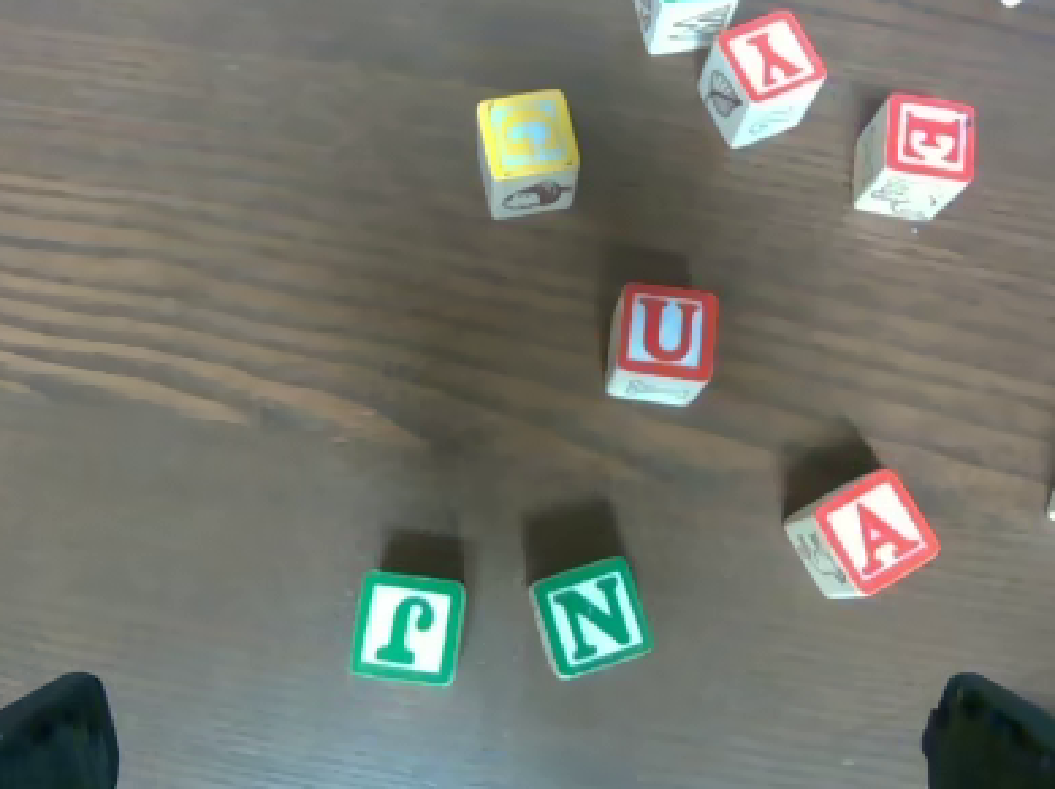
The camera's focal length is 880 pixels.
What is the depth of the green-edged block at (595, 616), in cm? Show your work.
Real size ≈ 3.0 cm
Edge pixels: (543, 634), (641, 601)
Apparent size = √((641 − 543)² + (634 − 601)²) = 103 px
Depth = focal length × real size / apparent size = 880 × 3.0 / 103 = 25.6 cm
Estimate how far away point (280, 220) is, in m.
0.319
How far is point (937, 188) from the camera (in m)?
0.300
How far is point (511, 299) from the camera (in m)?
0.313
